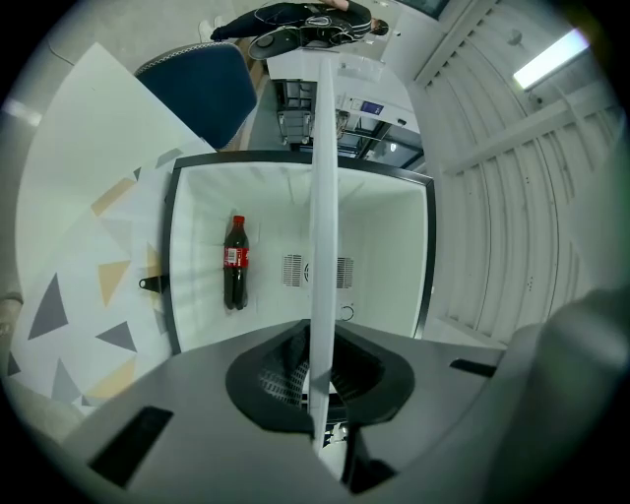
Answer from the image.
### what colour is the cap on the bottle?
red

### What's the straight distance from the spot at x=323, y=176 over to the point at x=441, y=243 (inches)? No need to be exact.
Just about 82 in.

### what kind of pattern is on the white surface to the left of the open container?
scattered grey and yellow geometric shapes

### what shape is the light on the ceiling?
it's a long, thin rectangle.

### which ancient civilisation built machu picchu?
the inca built machu picchu.

